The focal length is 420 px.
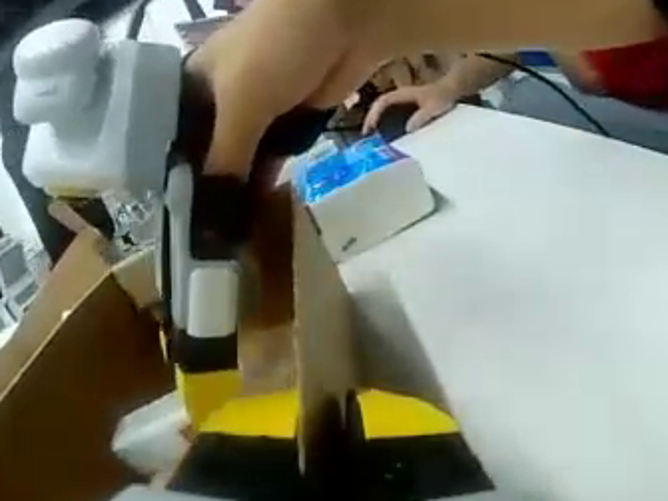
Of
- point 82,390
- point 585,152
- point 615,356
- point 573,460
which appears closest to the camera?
point 573,460

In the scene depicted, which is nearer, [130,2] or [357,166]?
[357,166]

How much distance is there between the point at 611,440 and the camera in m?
0.114

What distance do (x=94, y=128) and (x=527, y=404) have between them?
19.7 centimetres

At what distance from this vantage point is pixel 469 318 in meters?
0.212

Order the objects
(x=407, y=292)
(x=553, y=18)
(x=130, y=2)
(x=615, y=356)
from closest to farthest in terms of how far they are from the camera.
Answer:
(x=615, y=356)
(x=553, y=18)
(x=407, y=292)
(x=130, y=2)

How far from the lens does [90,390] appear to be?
0.200 metres

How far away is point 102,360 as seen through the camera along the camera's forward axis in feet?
0.729

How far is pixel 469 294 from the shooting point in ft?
0.752

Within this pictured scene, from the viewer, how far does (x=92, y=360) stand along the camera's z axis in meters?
0.214

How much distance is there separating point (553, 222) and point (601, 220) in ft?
0.111

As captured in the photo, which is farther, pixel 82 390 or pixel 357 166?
pixel 357 166

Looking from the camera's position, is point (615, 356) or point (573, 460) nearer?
point (573, 460)

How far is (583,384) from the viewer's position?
0.141 metres

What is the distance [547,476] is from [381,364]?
111 millimetres

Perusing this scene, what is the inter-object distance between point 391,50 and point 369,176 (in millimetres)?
146

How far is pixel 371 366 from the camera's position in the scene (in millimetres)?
217

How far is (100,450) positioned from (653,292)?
0.288 metres

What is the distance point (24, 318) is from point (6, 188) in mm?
4561

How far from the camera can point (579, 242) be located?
0.707 feet

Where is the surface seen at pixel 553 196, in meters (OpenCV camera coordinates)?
(0.158, -0.035, 0.270)

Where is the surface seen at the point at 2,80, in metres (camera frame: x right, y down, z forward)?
(-3.265, -1.577, 2.906)

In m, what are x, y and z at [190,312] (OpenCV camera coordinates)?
(-0.056, 0.025, 0.156)
